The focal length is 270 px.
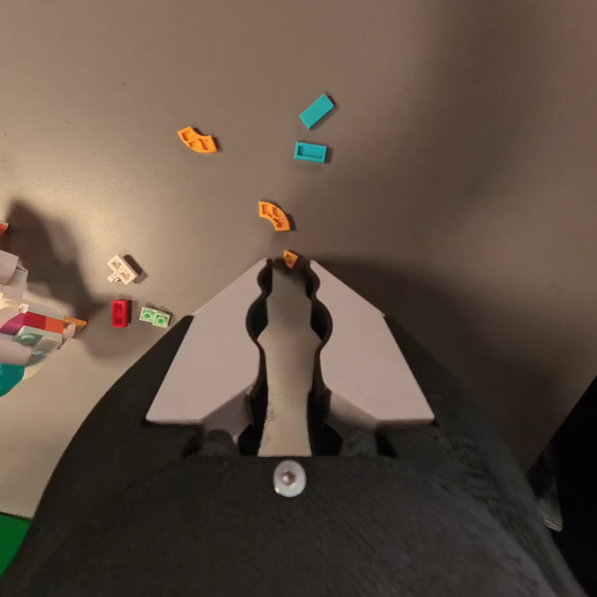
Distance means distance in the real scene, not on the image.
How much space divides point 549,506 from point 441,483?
0.313m

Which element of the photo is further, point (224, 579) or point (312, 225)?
point (312, 225)

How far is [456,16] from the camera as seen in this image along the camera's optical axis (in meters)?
0.128

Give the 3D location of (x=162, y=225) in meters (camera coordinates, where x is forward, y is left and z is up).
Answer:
(0.154, 0.078, 0.042)

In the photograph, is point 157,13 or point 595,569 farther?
point 595,569

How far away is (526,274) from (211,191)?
0.177 m

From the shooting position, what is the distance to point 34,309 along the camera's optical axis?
0.447ft

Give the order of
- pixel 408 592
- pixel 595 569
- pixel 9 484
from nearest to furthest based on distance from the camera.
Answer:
pixel 408 592, pixel 9 484, pixel 595 569

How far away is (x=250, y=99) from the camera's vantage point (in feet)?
0.456

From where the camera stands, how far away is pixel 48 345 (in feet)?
0.439

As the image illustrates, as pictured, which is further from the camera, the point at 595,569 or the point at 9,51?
the point at 595,569

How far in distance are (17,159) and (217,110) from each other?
0.118m

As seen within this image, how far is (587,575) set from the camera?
227 millimetres

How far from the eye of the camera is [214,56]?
13.5cm

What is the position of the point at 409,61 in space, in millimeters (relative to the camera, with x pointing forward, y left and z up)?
(132, -54, 117)

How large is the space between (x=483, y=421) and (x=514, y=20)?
0.180m

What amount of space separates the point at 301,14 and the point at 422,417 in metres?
0.182

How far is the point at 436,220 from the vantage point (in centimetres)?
14.7

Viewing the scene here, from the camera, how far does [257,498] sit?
48mm

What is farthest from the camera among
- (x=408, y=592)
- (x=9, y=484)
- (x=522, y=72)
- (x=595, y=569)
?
(x=595, y=569)

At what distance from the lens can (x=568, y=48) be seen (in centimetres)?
12.9

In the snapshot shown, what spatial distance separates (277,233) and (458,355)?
0.124 meters

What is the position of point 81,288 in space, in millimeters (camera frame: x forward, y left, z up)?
(163, 131, 7)
